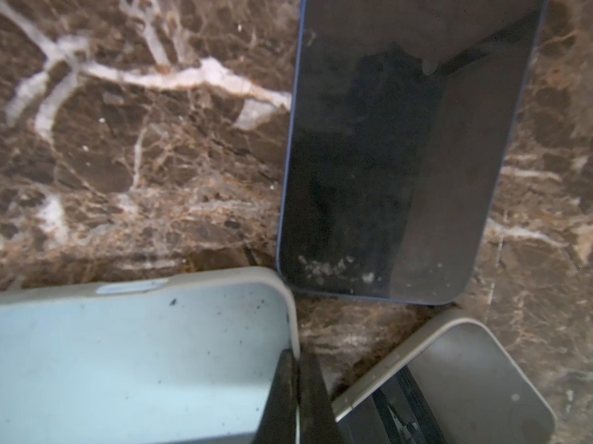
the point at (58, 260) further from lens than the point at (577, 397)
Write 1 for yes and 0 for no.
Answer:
0
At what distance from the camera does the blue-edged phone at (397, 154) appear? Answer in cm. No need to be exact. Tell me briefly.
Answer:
The camera is 8 cm from the blue-edged phone at (397, 154).
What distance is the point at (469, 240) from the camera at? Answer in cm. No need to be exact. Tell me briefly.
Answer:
It's 9 cm away.
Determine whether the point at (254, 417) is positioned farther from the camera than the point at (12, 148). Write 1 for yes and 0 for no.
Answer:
1
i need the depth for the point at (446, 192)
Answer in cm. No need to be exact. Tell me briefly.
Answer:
Close to 8 cm.
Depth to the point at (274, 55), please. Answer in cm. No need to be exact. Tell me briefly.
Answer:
Its depth is about 8 cm.
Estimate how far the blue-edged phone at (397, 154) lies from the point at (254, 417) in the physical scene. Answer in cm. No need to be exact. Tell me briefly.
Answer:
Estimated: 11 cm.
